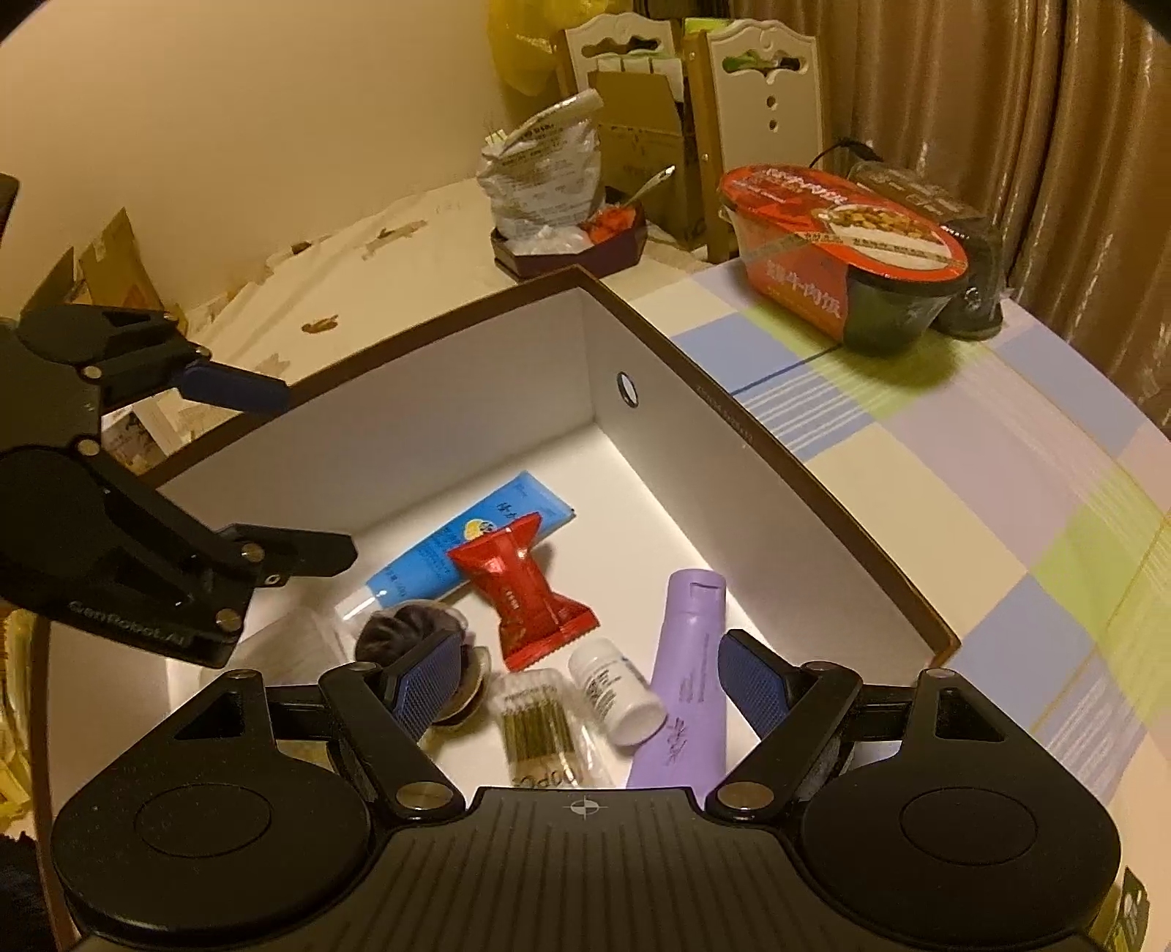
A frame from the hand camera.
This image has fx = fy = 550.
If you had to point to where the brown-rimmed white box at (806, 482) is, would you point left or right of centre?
right
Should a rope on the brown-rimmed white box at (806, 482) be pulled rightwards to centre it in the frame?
no
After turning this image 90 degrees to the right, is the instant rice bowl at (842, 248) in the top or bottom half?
bottom
